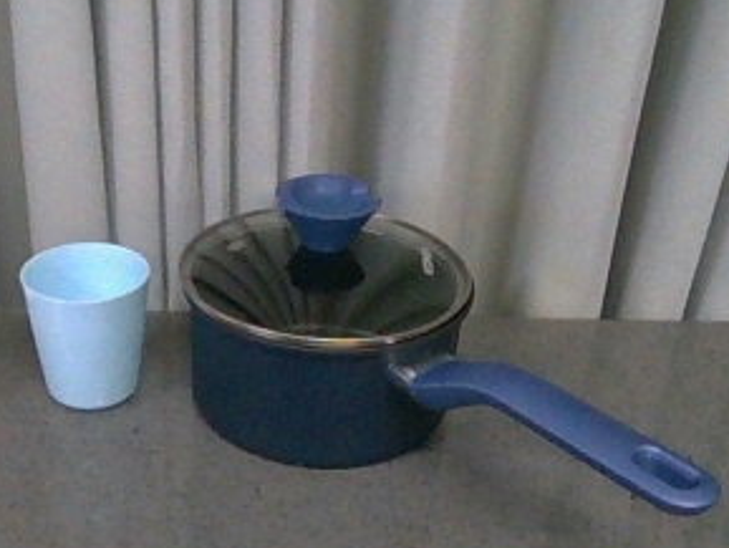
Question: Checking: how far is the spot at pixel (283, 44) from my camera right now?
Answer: Around 24.9 in

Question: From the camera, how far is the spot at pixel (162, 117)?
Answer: Around 24.9 in

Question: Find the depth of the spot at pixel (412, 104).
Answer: Around 26.3 in

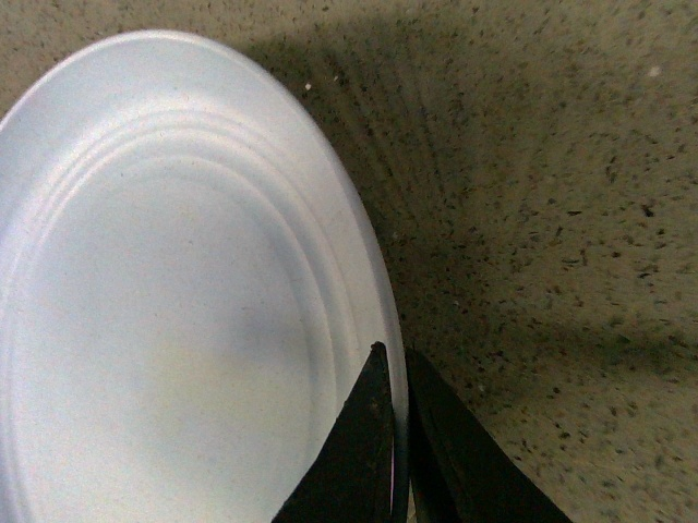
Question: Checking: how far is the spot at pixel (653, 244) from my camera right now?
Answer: Around 4.3 in

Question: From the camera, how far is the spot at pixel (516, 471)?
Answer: Around 2.6 in

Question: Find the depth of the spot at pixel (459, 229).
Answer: Around 5.0 in

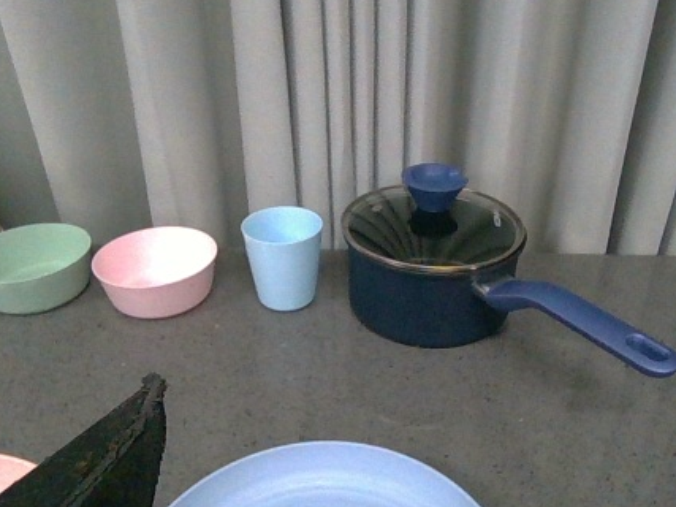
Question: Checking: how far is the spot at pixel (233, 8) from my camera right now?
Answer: Around 23.1 in

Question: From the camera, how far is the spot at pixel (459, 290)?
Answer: Around 20.6 in

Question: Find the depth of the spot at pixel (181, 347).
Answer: Around 22.2 in

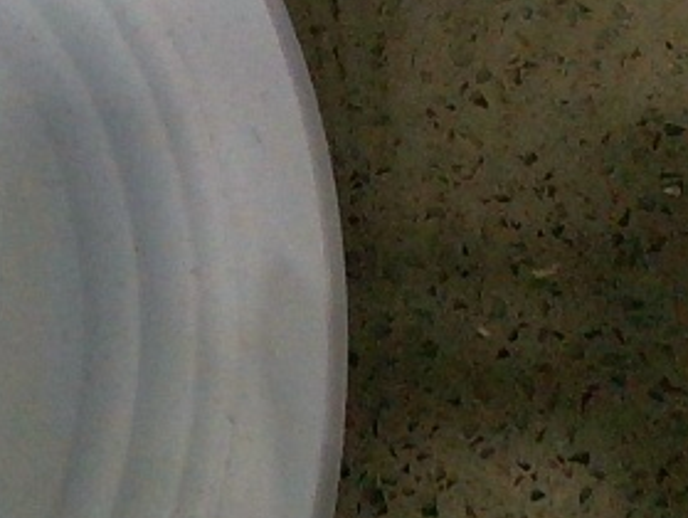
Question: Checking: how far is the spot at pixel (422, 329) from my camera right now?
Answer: Around 5.3 in

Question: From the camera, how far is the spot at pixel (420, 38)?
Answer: Around 5.5 in

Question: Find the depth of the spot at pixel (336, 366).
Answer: Around 4.3 in

